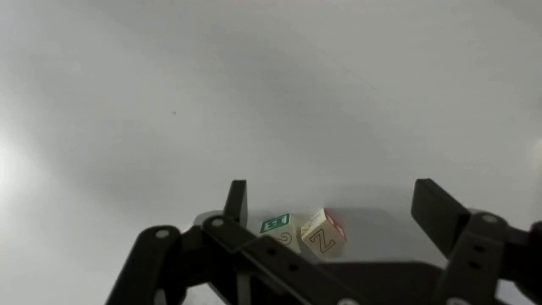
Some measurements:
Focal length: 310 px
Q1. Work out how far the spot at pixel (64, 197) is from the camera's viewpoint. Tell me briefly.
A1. The range from the camera to the spot at pixel (64, 197) is 13.0 in.

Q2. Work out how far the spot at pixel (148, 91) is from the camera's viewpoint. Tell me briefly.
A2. The range from the camera to the spot at pixel (148, 91) is 12.0 in.

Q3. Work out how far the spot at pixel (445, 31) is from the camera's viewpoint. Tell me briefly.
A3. The range from the camera to the spot at pixel (445, 31) is 10.9 in.

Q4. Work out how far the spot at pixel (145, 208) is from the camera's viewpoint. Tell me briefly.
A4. The range from the camera to the spot at pixel (145, 208) is 12.7 in.

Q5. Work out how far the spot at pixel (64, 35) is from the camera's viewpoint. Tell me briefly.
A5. The range from the camera to the spot at pixel (64, 35) is 12.0 in.

